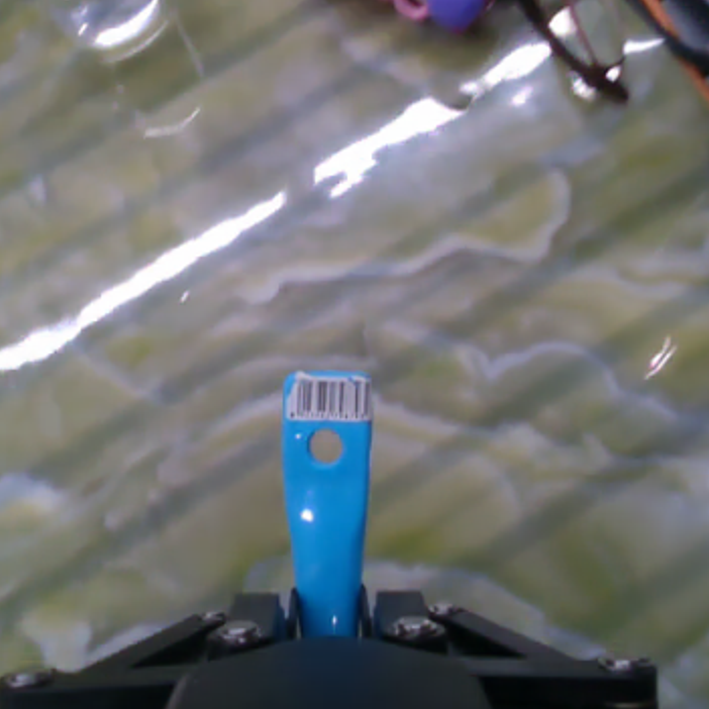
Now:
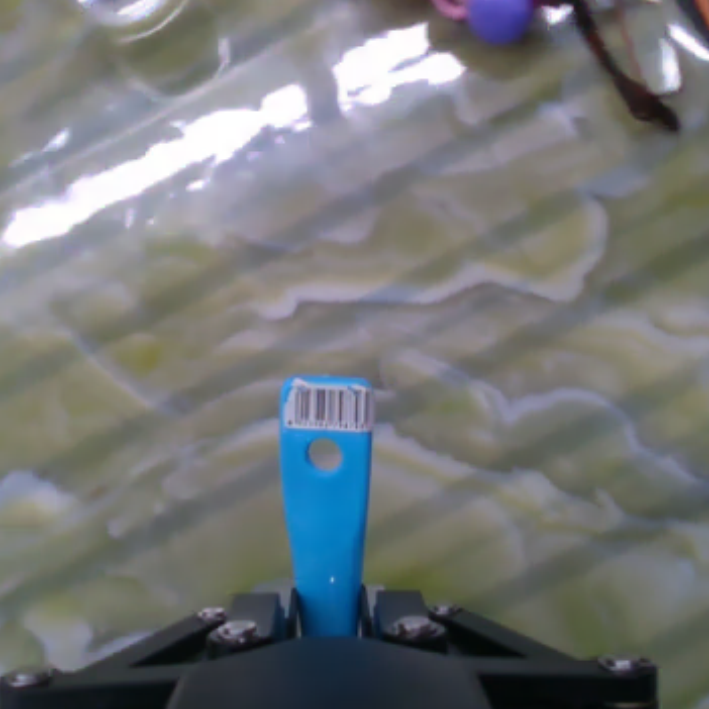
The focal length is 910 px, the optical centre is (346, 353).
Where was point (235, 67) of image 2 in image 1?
[211, 79]
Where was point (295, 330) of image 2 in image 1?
[281, 311]
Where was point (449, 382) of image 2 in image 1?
[431, 347]
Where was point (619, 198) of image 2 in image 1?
[578, 165]
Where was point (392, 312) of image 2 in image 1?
[372, 286]
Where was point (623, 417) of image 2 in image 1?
[600, 363]
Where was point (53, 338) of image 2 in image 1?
[45, 339]
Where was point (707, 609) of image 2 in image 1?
[707, 540]
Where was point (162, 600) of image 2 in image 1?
[164, 584]
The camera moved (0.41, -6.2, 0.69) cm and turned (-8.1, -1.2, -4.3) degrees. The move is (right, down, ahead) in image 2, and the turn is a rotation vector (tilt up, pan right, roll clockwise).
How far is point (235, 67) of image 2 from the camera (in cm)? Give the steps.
In image 1: (211, 79)
Lens distortion: small
Corrected for the turn = (211, 79) rotated by (8.1, 1.2, 4.3) degrees = (250, -77)
Parallax in y = -77 − 67 = -144 px
Pixels from centre = -77 − 353 = -430 px
Depth = (focal length × move down − pixels from centre × move ahead) ÷ parallax = (910 × (-6.2) − (-430) × 0.69) ÷ (-144) = (-5642 − (-296.7)) ÷ (-144) = -5345.3 ÷ (-144) = 37.1 cm
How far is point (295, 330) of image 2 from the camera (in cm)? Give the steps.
In image 1: (281, 311)
Lens distortion: small
Corrected for the turn = (281, 311) rotated by (8.1, 1.2, 4.3) degrees = (307, 176)
Parallax in y = 176 − 330 = -154 px
Pixels from centre = 176 − 353 = -177 px
Depth = (focal length × move down − pixels from centre × move ahead) ÷ parallax = (910 × (-6.2) − (-177) × 0.69) ÷ (-154) = (-5642 − (-122.13)) ÷ (-154) = -5519.87 ÷ (-154) = 35.8 cm
